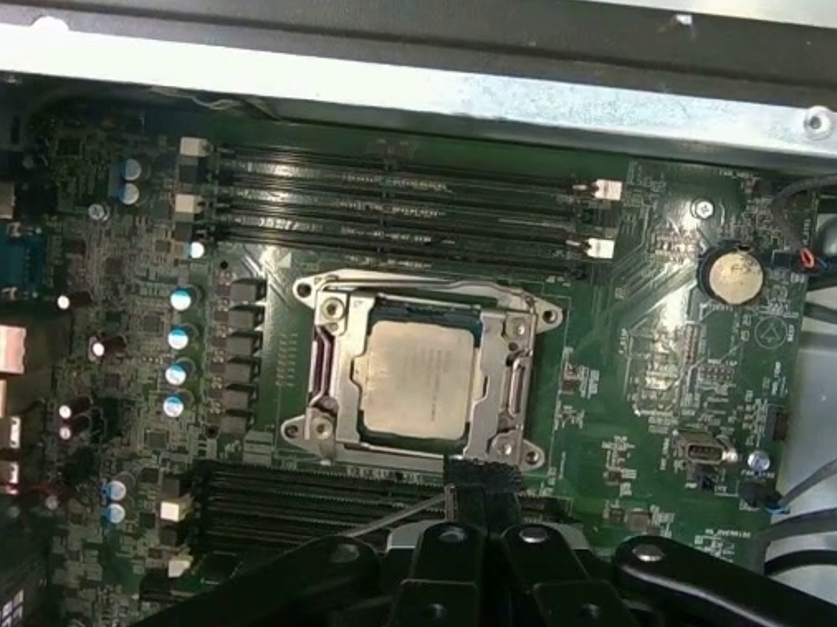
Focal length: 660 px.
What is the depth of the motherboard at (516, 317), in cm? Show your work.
Actual span ≈ 29.6 cm
Opposite edges: (52, 369), (804, 286)
Span in the image = sqrt((804 - 52)^2 + (369 - 286)^2) = 757 px
Distance = focal length * actual span / span in the image = 660 * 29.6 / 757 = 25.8 cm
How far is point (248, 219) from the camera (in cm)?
25.1
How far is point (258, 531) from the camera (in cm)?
25.9
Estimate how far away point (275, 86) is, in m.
0.10
